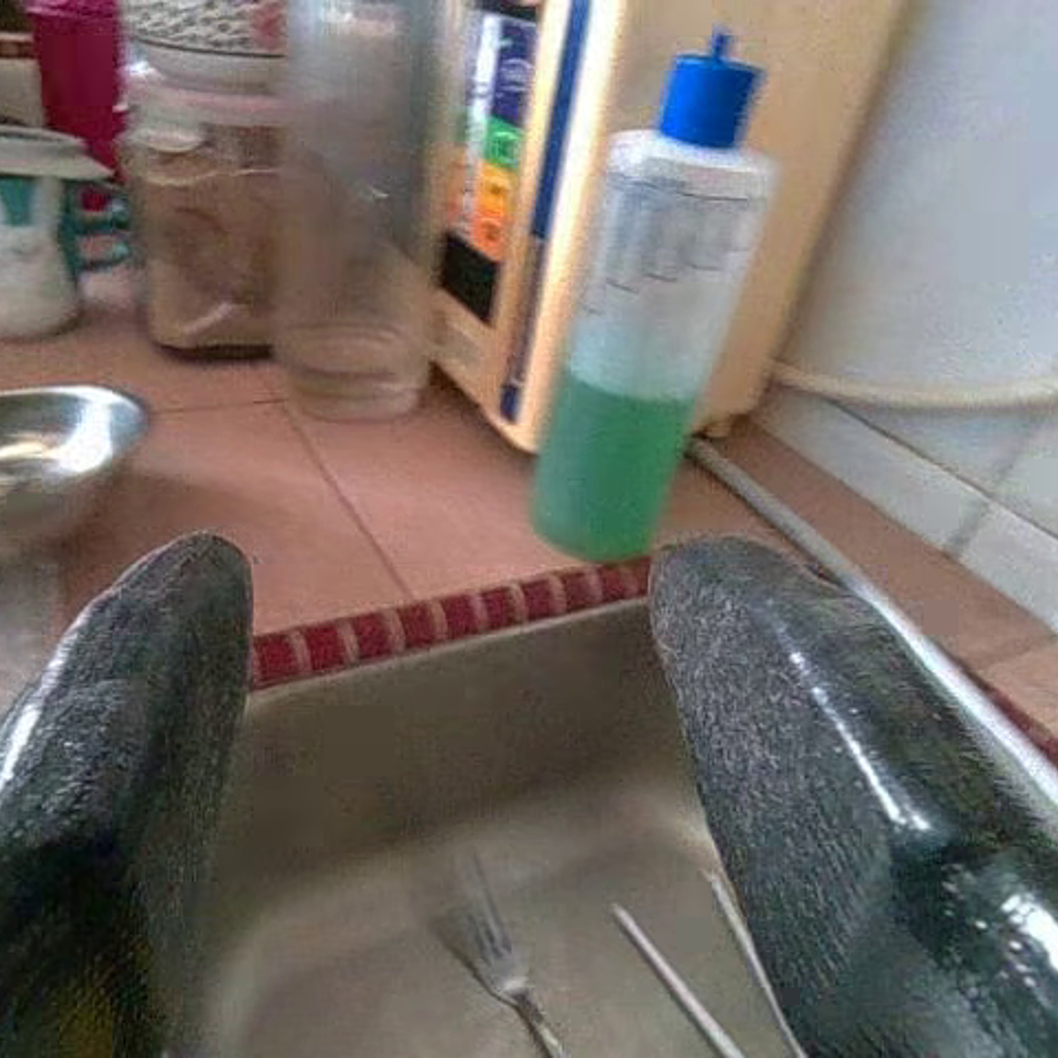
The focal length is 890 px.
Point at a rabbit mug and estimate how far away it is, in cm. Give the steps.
Position in the image: (9, 232)
Opposite edges: (12, 338), (26, 176)
Span in the image = sqrt((26 - 12)^2 + (338 - 176)^2) = 163 px
Actual span: about 9.3 cm
Distance = focal length * actual span / span in the image = 890 * 9.3 / 163 = 50.8 cm
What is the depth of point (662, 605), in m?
0.100
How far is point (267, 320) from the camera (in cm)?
51.4
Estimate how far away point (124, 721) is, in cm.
6.4
